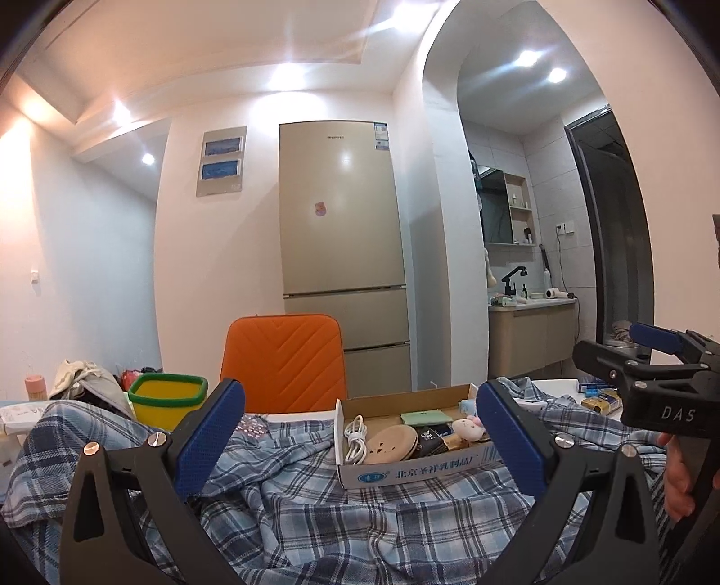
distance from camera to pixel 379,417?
The camera sees pixel 379,417 at a depth of 17.5 in.
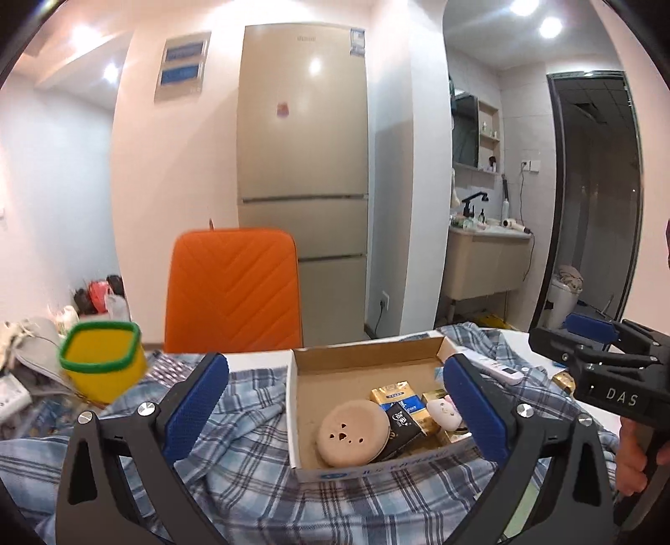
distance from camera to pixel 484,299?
The camera sees pixel 484,299 at a depth of 81.0 in.
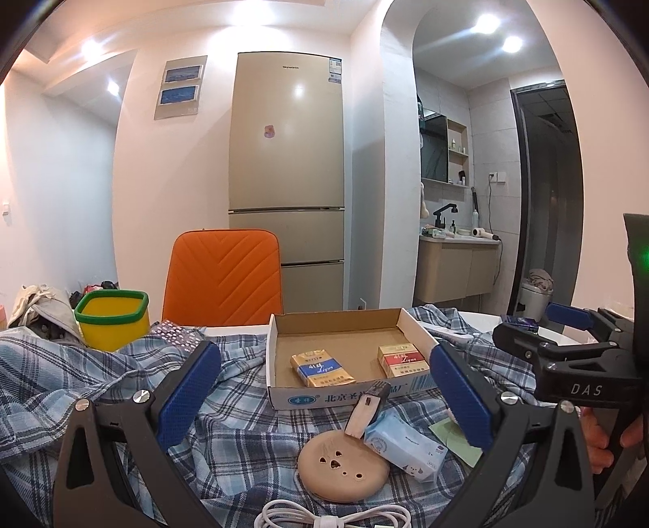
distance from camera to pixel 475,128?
The camera sees pixel 475,128 at a depth of 68.2 in.
